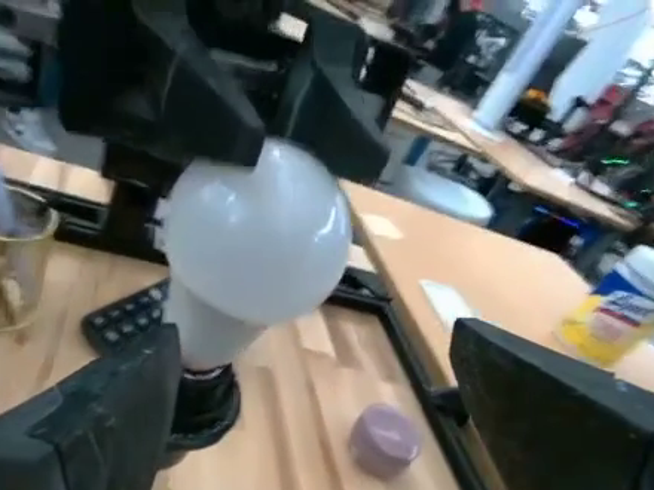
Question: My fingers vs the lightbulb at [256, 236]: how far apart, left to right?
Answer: left by 0.013m

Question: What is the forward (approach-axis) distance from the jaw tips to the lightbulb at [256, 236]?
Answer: 0.027m

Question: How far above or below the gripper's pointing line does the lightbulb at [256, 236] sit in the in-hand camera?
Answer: up by 0.017m

